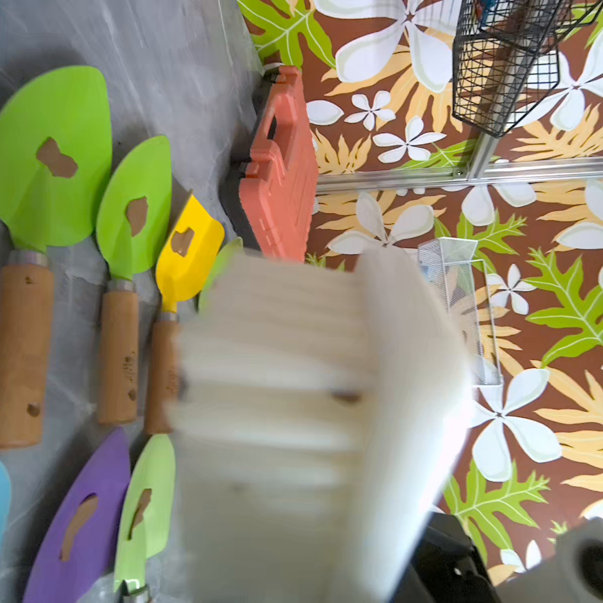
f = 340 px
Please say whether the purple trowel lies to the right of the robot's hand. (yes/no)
No.
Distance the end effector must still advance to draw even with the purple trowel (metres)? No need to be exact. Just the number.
0.06
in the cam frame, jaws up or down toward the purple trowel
down
